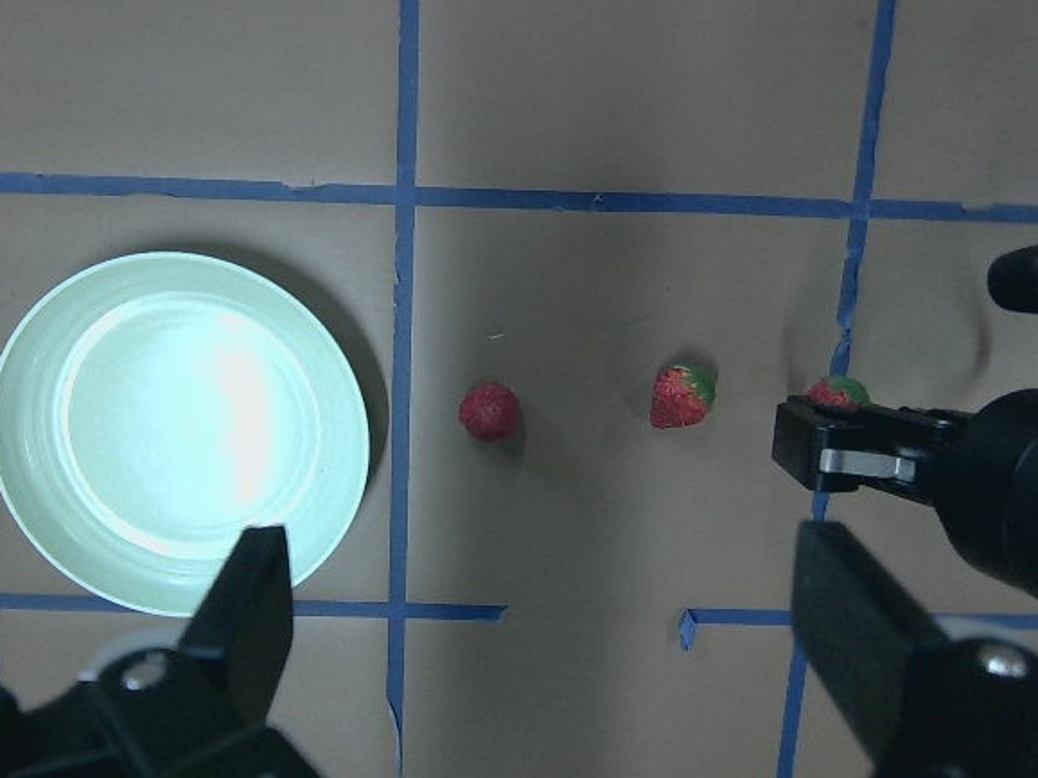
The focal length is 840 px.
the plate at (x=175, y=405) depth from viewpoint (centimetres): 45.0
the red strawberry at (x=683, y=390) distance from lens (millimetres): 430
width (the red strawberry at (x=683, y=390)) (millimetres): 31
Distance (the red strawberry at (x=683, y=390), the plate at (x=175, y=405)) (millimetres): 268
